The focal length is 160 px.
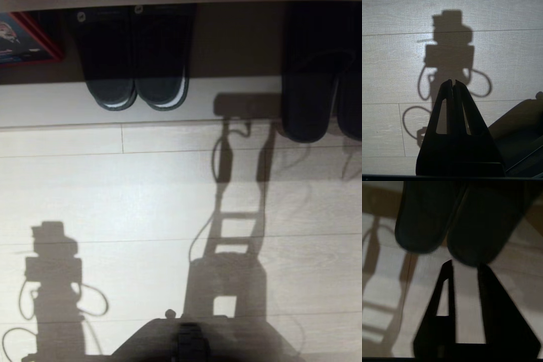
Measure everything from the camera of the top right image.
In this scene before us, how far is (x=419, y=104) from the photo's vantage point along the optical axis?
48.2 centimetres

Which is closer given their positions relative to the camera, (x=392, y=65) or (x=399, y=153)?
(x=392, y=65)

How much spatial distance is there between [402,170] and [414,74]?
34.6cm

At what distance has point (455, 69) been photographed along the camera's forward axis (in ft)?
1.50

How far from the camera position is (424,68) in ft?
1.48

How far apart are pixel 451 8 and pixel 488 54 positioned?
152mm

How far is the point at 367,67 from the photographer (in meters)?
0.44

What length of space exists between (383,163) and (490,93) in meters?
0.43

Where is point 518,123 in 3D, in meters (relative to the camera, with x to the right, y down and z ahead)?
(0.200, 0.101, 0.519)

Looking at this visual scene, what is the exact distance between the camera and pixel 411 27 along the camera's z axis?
418mm

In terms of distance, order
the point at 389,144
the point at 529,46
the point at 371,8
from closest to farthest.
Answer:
the point at 371,8 → the point at 529,46 → the point at 389,144

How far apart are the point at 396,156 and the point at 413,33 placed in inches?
15.66

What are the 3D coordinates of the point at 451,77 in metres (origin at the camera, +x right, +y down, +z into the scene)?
(-0.005, -0.038, 0.464)

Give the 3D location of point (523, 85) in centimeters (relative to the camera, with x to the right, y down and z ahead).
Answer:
(20.0, -1.4, 48.5)

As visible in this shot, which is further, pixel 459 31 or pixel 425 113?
pixel 425 113

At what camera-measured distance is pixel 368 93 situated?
463 mm

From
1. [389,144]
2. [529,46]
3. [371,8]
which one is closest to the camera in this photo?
[371,8]

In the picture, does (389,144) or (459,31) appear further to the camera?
(389,144)

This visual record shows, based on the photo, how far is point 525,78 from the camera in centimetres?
48.0

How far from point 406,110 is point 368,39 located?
0.735ft

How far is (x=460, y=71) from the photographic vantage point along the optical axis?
461 millimetres

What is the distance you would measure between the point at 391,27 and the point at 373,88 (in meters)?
0.18

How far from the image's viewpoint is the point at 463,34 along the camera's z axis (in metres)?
0.43
